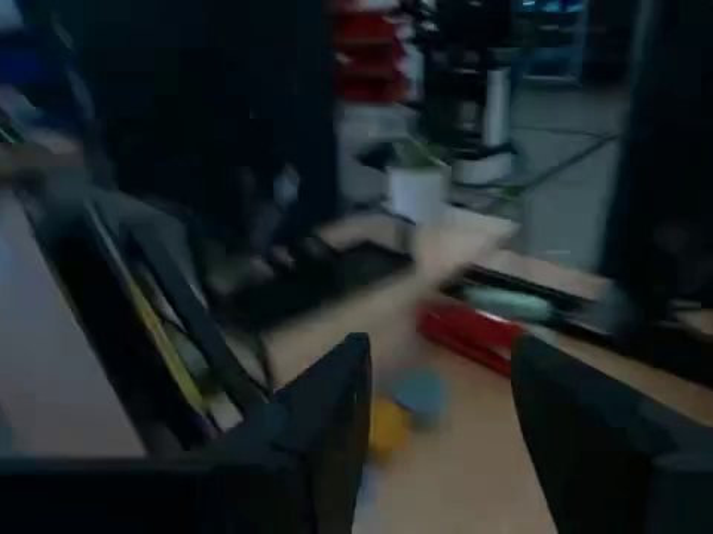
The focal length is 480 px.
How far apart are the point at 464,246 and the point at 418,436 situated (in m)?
0.223

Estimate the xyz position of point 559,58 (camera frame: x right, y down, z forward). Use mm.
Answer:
(1734, -1786, 3974)

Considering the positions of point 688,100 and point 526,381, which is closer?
point 526,381

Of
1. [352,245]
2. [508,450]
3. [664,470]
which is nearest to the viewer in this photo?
[664,470]

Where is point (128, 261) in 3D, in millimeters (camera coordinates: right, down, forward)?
(-167, -4, 367)

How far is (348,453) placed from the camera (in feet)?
0.251

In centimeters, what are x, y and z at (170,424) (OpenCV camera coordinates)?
(-13.9, 11.9, 37.1)

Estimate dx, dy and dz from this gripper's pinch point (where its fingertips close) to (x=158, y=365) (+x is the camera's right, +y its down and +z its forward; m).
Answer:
(-0.165, 0.053, 0.259)

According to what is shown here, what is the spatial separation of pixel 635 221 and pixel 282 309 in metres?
0.564

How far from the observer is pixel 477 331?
0.599 meters

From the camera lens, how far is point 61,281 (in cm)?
35.7

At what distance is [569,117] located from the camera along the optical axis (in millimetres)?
4003

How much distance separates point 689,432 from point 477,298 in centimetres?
61.3

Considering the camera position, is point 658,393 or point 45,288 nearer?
point 45,288

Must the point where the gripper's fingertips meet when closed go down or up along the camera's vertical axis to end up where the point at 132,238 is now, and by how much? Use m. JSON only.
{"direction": "up", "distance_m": 0.042}

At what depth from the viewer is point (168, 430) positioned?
0.372m

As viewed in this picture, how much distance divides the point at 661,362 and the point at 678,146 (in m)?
0.301

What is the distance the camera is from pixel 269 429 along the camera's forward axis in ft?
0.210

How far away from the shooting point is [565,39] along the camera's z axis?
154.04 inches

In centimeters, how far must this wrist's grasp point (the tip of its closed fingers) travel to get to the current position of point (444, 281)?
41.5

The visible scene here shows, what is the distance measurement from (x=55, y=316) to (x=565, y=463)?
38.2 centimetres

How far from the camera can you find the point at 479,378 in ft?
1.899

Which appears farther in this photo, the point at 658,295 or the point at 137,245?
the point at 658,295

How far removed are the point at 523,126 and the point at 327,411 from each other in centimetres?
438.2

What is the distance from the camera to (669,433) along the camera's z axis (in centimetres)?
5.9

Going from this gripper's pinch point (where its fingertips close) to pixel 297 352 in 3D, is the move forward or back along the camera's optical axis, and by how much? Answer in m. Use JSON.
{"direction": "forward", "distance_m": 0.314}

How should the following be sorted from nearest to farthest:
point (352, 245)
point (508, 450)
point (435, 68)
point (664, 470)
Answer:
point (664, 470) → point (508, 450) → point (352, 245) → point (435, 68)
